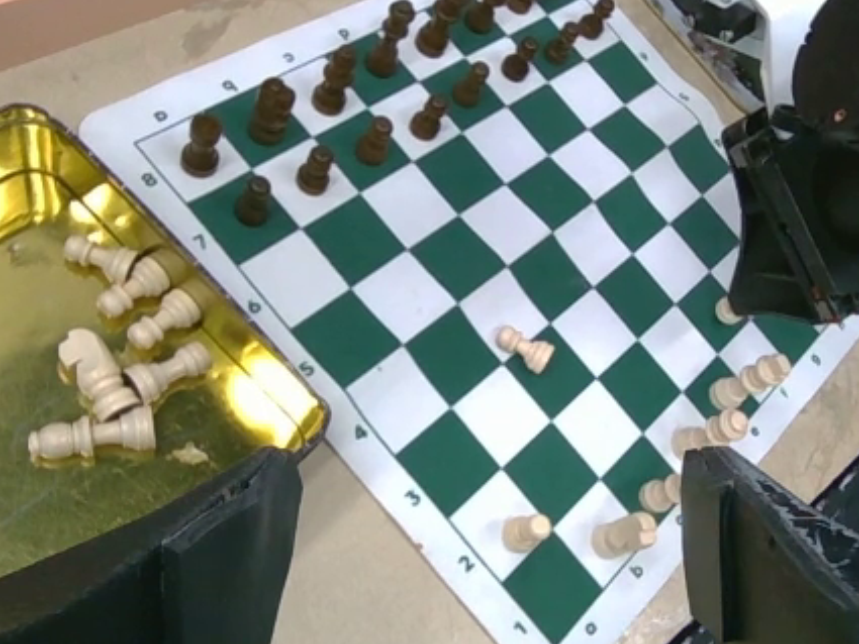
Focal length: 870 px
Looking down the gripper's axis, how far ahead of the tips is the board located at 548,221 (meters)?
0.277 m
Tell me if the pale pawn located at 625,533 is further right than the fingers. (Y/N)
Y
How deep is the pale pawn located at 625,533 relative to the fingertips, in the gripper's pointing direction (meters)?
0.110 m
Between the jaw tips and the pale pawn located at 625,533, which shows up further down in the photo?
the pale pawn located at 625,533
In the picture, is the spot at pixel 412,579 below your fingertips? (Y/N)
Y
